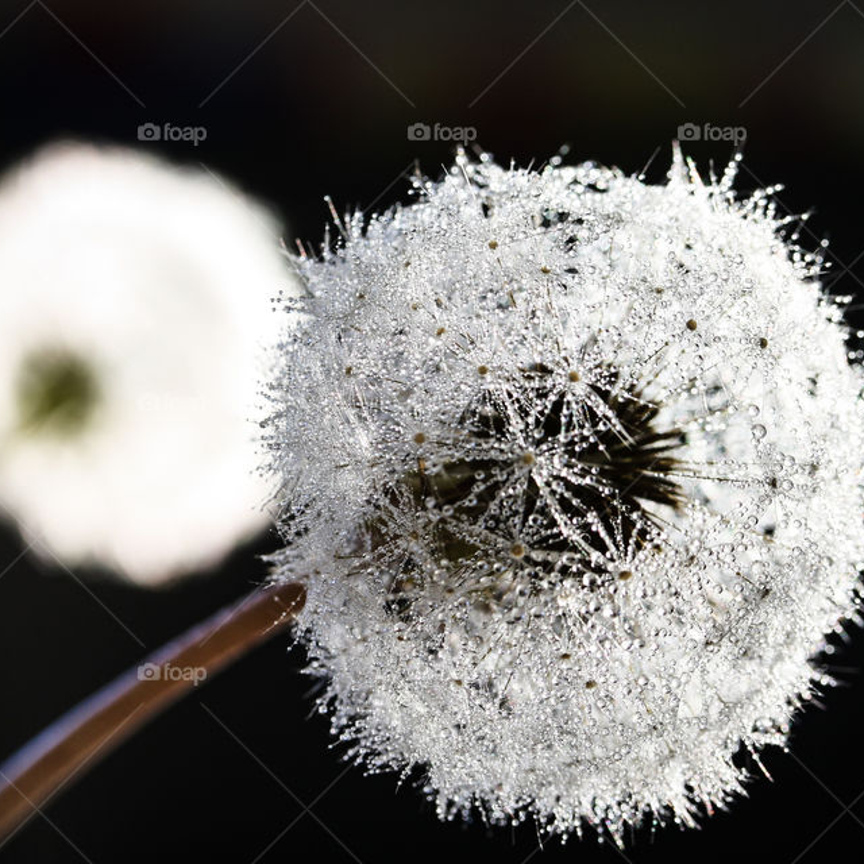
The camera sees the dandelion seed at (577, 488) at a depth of 11.2 cm.
